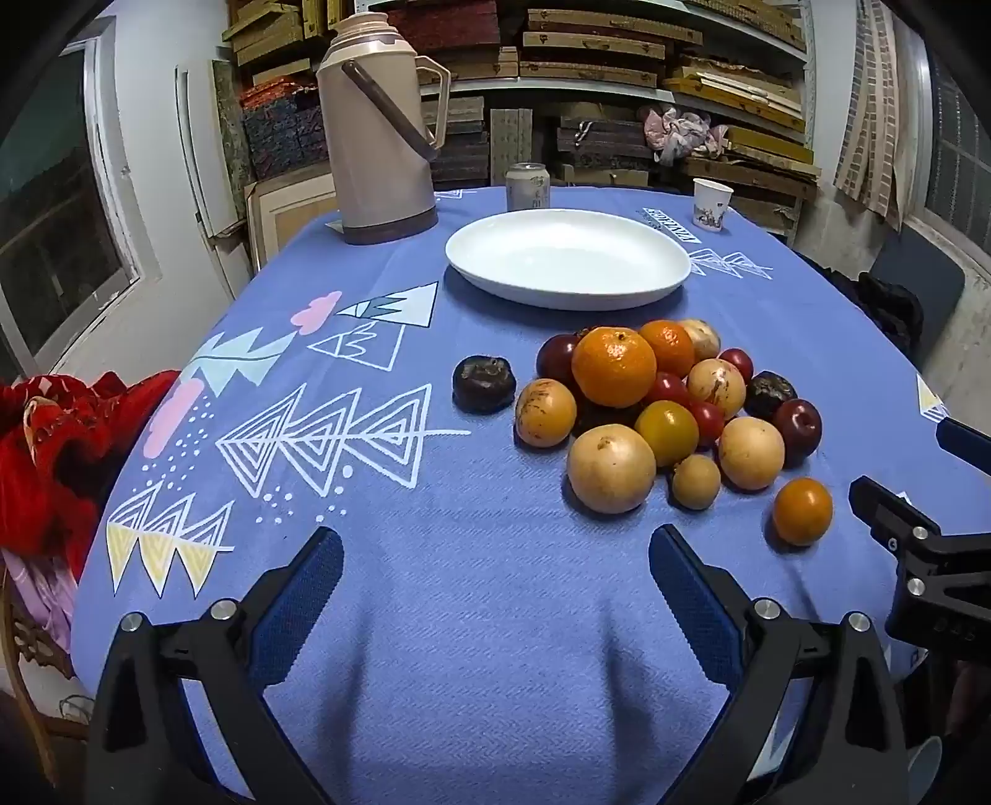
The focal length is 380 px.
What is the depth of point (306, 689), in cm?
12.5
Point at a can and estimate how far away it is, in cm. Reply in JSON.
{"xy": [528, 180], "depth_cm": 45.8}
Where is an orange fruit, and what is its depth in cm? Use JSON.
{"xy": [614, 367], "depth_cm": 18.8}
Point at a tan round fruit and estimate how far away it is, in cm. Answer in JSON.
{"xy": [611, 462], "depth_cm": 17.0}
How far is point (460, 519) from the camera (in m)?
0.191
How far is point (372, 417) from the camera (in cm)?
24.6
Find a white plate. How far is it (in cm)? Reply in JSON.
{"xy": [542, 258], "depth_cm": 39.9}
